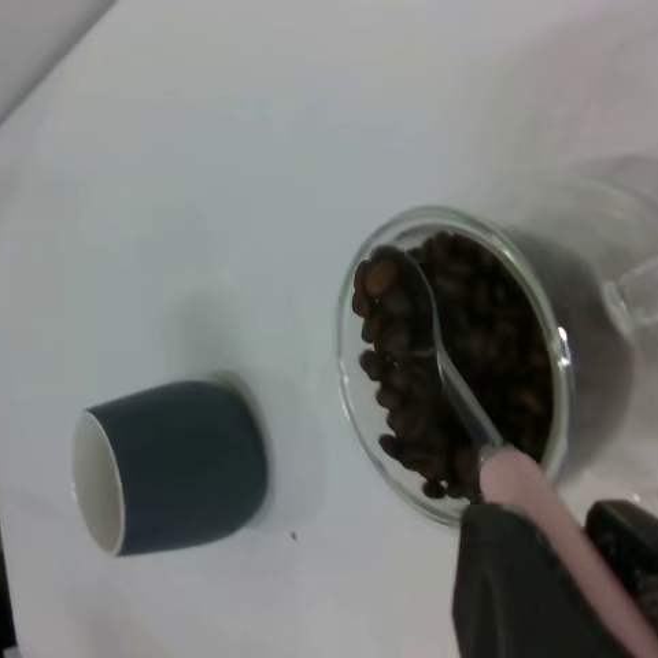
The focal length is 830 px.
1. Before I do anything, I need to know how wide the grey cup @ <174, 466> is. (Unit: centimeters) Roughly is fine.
Close to 11 cm.
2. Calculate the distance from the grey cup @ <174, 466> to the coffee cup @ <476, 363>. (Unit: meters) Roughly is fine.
I'd say 0.23 m.
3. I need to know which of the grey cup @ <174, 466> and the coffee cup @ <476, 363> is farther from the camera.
My answer is the grey cup.
